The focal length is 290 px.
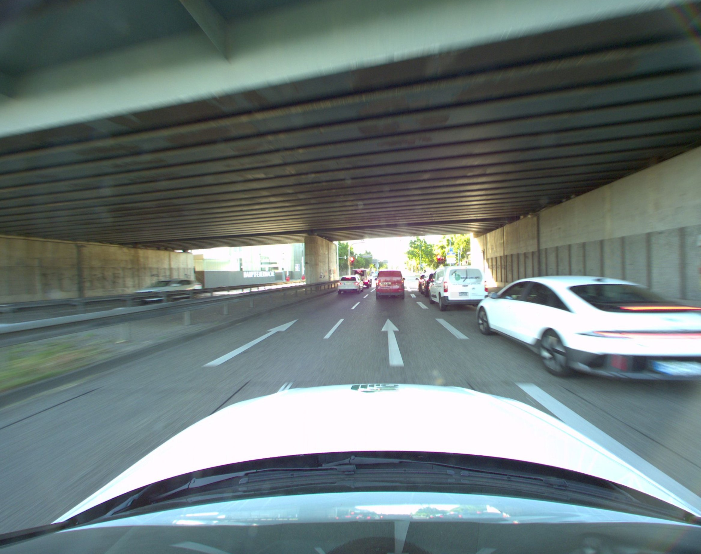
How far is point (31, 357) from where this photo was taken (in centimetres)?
557

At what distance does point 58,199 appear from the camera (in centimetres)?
1327

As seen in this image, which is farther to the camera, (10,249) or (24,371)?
(10,249)

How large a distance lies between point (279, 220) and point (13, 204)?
11.7m

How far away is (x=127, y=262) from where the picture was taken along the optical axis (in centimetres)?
3036

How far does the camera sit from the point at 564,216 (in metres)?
13.2

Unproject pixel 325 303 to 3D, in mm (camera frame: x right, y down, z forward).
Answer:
(-1257, 1400, 15555)

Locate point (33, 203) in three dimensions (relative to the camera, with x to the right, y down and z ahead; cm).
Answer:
(-1386, -318, 1383)

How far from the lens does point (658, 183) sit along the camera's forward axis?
8261 millimetres

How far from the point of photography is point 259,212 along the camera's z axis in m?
16.8

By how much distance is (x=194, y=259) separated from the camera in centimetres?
4315

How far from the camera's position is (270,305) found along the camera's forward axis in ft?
45.7

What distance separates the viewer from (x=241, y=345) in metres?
6.72

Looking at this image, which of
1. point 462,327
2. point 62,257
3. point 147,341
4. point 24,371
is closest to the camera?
point 24,371

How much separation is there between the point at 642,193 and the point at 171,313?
14473 millimetres

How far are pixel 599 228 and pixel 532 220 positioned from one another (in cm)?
574

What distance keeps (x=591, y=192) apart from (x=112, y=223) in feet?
86.7

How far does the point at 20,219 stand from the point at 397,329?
22.0 m

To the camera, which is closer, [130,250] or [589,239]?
[589,239]

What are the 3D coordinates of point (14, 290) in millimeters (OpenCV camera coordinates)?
(-23146, 906, 21989)

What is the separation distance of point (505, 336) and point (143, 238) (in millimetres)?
30204

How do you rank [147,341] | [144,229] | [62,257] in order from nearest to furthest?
[147,341], [144,229], [62,257]
